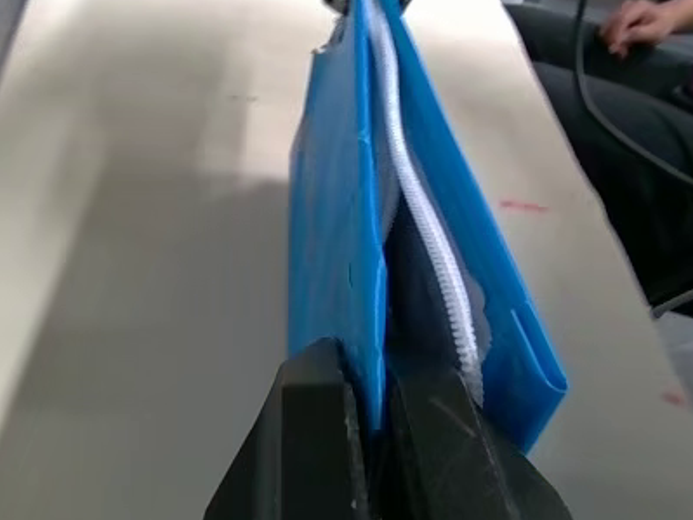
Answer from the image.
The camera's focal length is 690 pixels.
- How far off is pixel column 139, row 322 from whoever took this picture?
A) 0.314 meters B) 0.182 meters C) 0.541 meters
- B)
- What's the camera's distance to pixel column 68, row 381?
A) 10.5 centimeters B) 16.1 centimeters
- B)
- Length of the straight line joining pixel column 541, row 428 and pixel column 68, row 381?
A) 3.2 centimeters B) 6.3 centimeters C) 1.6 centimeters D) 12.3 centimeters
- D)
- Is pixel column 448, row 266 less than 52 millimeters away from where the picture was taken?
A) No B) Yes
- A)
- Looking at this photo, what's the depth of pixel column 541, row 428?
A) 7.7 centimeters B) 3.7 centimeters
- A)
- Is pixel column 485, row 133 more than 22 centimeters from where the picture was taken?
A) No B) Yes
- B)
